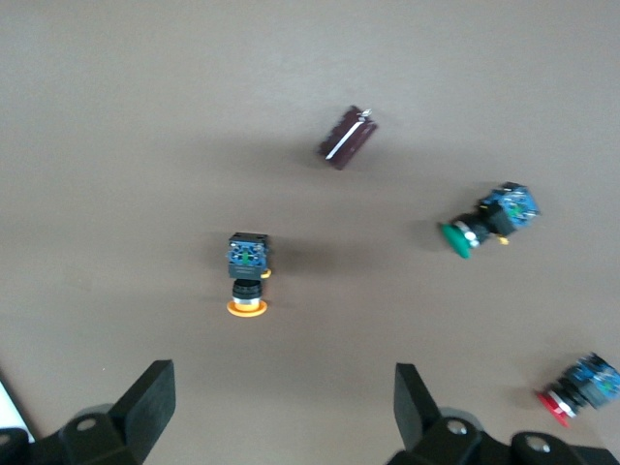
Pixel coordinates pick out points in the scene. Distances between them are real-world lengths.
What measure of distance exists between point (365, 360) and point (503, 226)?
20.3 centimetres

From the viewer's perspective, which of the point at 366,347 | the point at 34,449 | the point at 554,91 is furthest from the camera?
the point at 366,347

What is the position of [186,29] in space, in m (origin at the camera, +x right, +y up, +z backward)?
(-0.110, 0.178, -0.324)

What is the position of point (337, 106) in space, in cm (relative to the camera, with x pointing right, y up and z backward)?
(2.3, 11.5, -33.7)

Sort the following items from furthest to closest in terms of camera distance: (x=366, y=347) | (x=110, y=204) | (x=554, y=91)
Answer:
(x=366, y=347) > (x=110, y=204) > (x=554, y=91)

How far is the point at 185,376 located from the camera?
434mm

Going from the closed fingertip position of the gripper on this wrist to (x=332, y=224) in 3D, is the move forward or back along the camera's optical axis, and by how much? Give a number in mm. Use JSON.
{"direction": "forward", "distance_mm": 207}

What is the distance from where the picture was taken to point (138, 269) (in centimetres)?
39.5

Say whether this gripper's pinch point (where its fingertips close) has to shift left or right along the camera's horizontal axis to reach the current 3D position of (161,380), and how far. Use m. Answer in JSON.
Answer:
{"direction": "left", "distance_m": 0.045}

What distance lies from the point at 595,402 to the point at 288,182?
388 millimetres

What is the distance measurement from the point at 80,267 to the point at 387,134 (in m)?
0.346

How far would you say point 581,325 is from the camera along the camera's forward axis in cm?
39.1

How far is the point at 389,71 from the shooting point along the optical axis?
32.6cm

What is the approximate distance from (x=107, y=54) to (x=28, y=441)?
0.331 meters

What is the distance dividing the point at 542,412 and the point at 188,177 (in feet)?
1.533

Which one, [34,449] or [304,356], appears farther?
[304,356]

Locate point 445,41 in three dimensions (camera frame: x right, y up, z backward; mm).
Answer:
(113, 165, -317)

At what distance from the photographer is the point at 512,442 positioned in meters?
0.098

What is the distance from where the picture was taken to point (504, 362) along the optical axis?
1.340ft

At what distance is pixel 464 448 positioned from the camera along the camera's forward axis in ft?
0.314

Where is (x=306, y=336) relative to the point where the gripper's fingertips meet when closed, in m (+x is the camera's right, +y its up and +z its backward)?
(0.004, -0.053, -0.247)

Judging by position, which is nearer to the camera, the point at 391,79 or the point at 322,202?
the point at 391,79

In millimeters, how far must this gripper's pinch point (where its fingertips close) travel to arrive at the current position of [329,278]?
227

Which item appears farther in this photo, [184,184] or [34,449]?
[184,184]

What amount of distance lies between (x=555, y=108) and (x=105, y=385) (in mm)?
559

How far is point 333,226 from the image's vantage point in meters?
0.371

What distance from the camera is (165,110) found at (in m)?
0.345
